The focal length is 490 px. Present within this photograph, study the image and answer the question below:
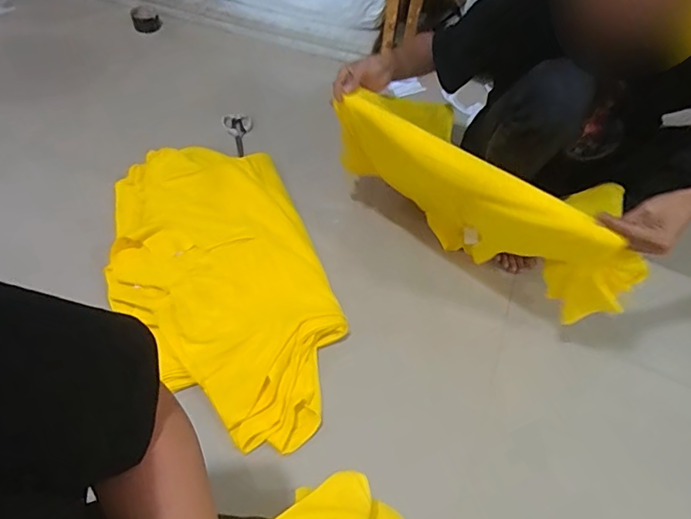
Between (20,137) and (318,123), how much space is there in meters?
0.809

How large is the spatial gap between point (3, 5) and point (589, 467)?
1.914 m

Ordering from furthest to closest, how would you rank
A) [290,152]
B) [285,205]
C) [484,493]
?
[290,152] → [285,205] → [484,493]

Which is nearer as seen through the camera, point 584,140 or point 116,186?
point 584,140

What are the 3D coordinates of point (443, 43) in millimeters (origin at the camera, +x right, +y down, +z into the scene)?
(195, -429, 971)

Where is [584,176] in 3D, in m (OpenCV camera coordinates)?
(0.480, -0.167, 0.977)

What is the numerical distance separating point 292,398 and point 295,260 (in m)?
0.284

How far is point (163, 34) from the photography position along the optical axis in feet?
5.145

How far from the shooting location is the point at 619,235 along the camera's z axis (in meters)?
0.679

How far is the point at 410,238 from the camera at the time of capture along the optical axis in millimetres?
1138

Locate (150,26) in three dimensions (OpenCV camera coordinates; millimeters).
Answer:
(-613, -731, 1541)

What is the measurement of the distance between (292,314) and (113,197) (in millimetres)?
527

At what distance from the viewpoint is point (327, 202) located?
1213mm

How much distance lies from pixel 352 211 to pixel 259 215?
0.240 m

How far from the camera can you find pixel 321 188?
123.1 cm

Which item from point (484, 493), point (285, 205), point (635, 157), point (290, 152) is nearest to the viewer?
point (484, 493)

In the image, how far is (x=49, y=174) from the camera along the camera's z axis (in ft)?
3.748

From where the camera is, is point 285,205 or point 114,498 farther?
point 285,205

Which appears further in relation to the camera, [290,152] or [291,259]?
[290,152]

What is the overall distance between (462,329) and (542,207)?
1.174 ft

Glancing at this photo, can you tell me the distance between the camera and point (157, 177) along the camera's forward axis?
109.8 cm

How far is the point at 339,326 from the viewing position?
3.077 ft

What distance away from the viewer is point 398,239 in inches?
44.97
